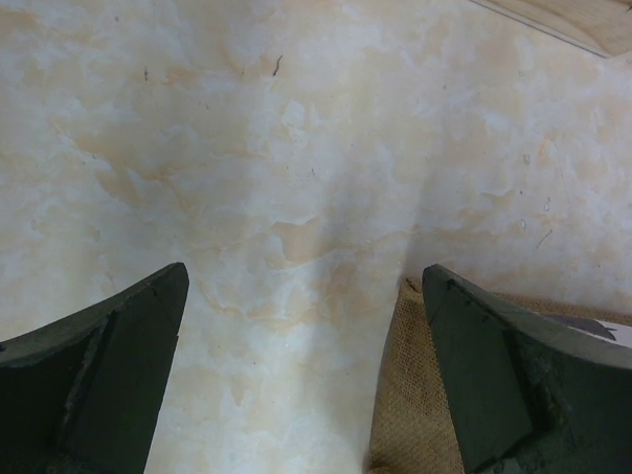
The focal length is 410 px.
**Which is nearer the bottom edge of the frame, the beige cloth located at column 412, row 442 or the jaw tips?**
The beige cloth located at column 412, row 442 is closer to the bottom edge than the jaw tips.

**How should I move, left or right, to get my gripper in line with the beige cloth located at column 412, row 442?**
Right for the beige cloth located at column 412, row 442.

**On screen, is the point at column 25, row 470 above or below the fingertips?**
In the picture, the point at column 25, row 470 is below the fingertips.

